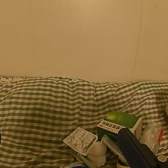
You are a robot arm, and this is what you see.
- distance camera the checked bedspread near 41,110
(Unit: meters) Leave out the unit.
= 0.365
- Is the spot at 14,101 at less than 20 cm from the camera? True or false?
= false
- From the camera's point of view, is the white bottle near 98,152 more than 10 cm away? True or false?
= true
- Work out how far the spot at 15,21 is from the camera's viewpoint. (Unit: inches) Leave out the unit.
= 14.7
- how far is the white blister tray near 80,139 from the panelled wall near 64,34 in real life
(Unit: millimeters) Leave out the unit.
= 312
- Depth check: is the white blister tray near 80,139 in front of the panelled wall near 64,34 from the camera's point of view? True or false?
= true
